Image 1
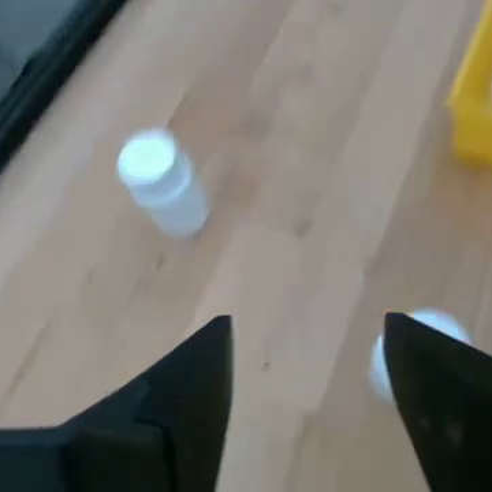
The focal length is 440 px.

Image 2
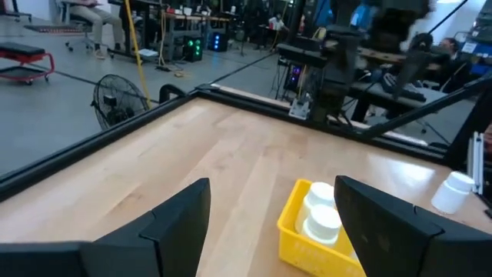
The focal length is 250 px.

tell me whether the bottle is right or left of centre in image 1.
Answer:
left
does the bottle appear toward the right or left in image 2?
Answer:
right
